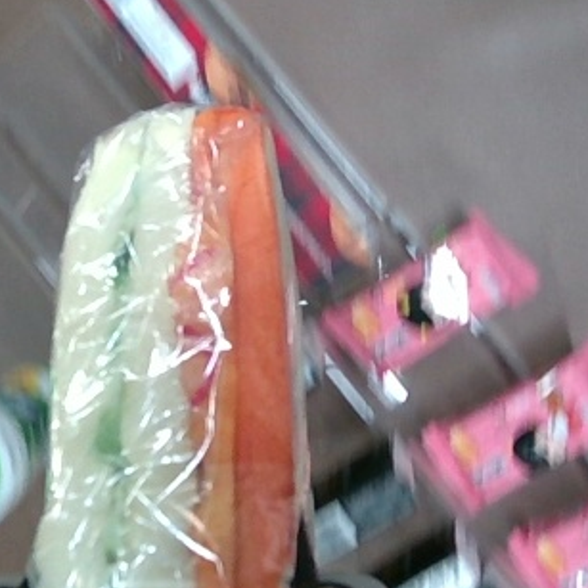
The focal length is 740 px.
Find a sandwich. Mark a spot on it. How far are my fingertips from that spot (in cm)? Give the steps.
Where the fingertips would meet: at (191, 534), depth ~ 15.5 cm
Sandwich: at (175, 416), depth ~ 11.7 cm
Forward = object depth - fingertip depth = 11.7 - 15.5 = -3.8 cm
Right of the fingertips ~ 0.0 cm
Down from the fingertips ~ -3.2 cm
Total distance = sqrt(forward**2 + right**2 + down**2) = sqrt((-3.8)**2 + 0.0**2 + (-3.2)**2) = 5.0 cm
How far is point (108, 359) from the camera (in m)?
0.12
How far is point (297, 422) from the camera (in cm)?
12.8
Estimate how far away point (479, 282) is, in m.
0.45
